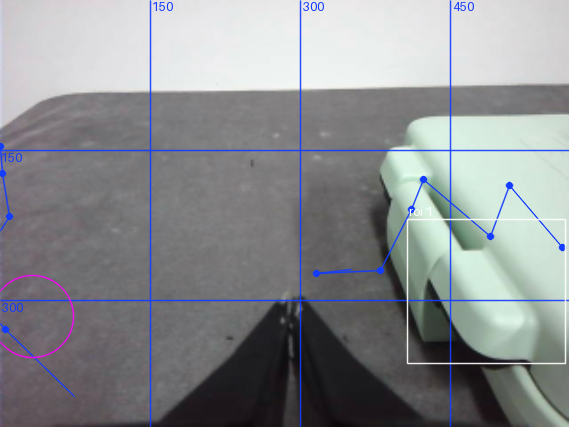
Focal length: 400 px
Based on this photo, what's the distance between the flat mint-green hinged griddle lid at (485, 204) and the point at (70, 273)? 28.8 centimetres.
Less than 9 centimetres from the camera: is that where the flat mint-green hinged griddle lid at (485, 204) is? No.
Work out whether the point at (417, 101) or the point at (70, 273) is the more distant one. The point at (417, 101).
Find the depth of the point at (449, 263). 20.0 centimetres.
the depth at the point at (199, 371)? 23.5 centimetres.
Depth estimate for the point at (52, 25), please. 61.4 centimetres.
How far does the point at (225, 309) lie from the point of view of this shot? 27.4 centimetres.
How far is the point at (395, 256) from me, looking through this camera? 28.1 centimetres.
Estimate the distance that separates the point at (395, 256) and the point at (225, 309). 12.2 centimetres.
